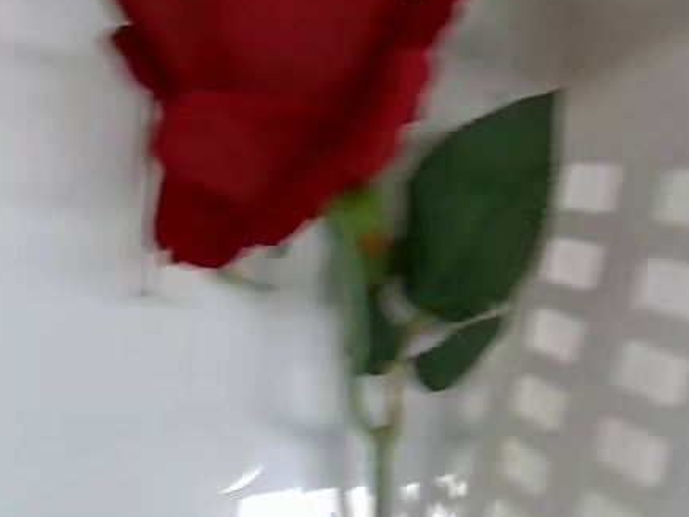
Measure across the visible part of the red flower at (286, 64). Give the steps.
Actual span ≈ 6.2 cm
Edges: (151, 93), (440, 31)
Span in the image = √((440 − 151)² + (93 − 31)²) = 296 px
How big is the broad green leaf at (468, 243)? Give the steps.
Actual span ≈ 6.8 cm
Edges: (455, 320), (493, 112)
Span in the image = √((493 − 455)² + (320 − 112)²) = 211 px
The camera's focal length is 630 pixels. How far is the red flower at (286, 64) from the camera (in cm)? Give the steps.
Depth = focal length × actual span / span in the image = 630 × 6.2 / 296 = 13.2 cm
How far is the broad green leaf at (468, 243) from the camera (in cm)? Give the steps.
Depth = focal length × actual span / span in the image = 630 × 6.8 / 211 = 20.3 cm
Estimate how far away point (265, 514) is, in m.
0.228
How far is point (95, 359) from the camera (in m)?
0.192
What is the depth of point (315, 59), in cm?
12.6
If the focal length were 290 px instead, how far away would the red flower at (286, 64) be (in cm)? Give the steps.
Depth = focal length × actual span / span in the image = 290 × 6.2 / 296 = 6.1 cm
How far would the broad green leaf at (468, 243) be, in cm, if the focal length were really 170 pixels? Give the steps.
Depth = focal length × actual span / span in the image = 170 × 6.8 / 211 = 5.5 cm
